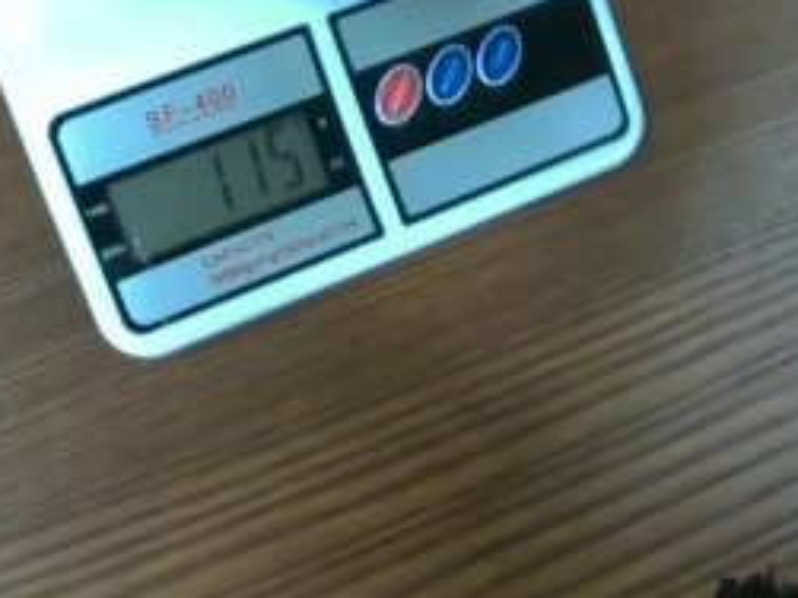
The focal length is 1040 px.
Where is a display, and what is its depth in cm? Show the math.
Position in the image: (249, 176)
Edges: (123, 226), (317, 147)
Size in the image = √((317 − 123)² + (226 − 147)²) = 209 px
Actual size ≈ 5.1 cm
Distance = focal length × actual size / size in the image = 1040 × 5.1 / 209 = 25.4 cm
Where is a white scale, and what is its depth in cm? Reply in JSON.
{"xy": [297, 116], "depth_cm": 25.3}
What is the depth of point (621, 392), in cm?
28.3
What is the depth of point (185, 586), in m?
0.261
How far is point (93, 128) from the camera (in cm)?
24.3
